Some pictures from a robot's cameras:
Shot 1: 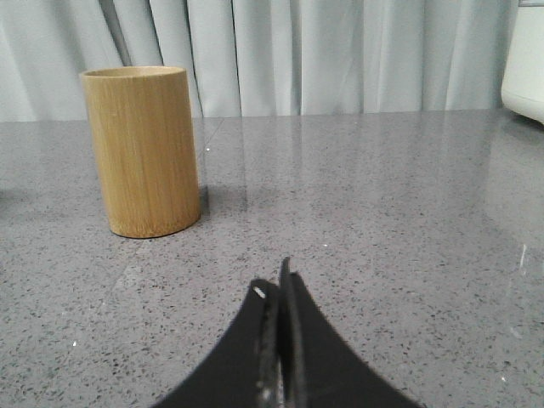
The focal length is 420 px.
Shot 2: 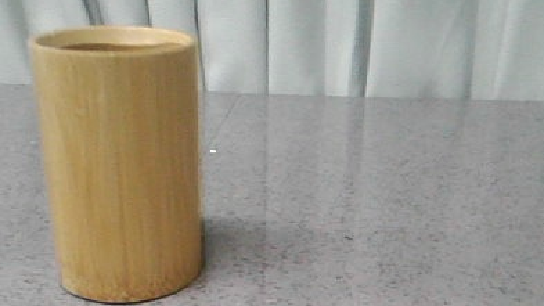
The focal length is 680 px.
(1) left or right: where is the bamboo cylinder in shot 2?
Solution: Left
